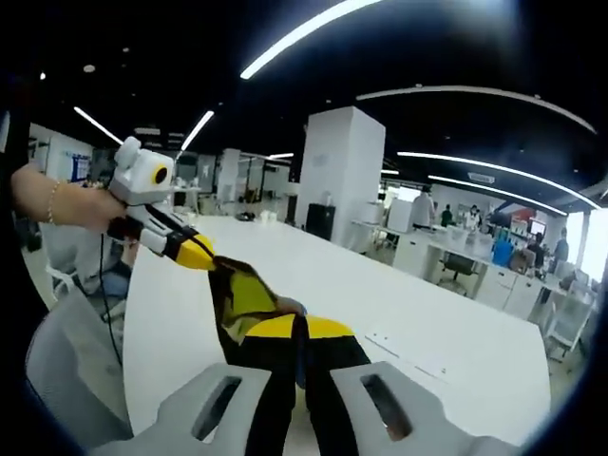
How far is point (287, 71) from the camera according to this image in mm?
2334

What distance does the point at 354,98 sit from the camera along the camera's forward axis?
8.954ft

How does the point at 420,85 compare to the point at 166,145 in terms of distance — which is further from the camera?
the point at 166,145

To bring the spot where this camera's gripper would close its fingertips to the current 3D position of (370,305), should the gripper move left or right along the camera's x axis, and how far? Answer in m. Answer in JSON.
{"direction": "right", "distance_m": 0.233}

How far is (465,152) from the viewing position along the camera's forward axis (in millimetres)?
3256

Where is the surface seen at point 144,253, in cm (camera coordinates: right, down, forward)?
(-71.2, 11.3, 72.0)

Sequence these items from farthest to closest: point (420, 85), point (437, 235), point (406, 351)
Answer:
1. point (437, 235)
2. point (420, 85)
3. point (406, 351)

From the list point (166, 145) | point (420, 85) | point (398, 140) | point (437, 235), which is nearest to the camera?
point (420, 85)

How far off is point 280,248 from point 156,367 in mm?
906

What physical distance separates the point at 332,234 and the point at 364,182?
39.47 inches

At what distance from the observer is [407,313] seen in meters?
0.580

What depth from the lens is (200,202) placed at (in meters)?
5.904

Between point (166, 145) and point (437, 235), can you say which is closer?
point (437, 235)

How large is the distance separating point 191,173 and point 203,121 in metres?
2.490

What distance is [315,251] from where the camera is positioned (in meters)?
1.160

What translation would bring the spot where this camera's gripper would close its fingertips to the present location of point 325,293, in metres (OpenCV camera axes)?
(0.081, 0.177, 0.568)

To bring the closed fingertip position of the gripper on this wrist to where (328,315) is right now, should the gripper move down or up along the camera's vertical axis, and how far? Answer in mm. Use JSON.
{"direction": "down", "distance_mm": 206}

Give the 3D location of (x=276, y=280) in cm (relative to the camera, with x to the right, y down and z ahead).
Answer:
(-8.7, 19.7, 74.2)

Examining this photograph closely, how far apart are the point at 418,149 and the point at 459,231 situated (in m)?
3.464

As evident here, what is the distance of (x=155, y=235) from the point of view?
176 mm

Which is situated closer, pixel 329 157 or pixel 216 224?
pixel 216 224

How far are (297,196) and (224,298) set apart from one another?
3.561 meters

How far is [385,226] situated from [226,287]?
2608mm

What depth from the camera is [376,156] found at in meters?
3.236

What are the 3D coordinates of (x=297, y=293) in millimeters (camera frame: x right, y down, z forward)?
(-7, 224, 675)

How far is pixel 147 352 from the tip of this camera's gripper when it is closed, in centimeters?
41.9

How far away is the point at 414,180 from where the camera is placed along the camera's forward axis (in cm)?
579.5
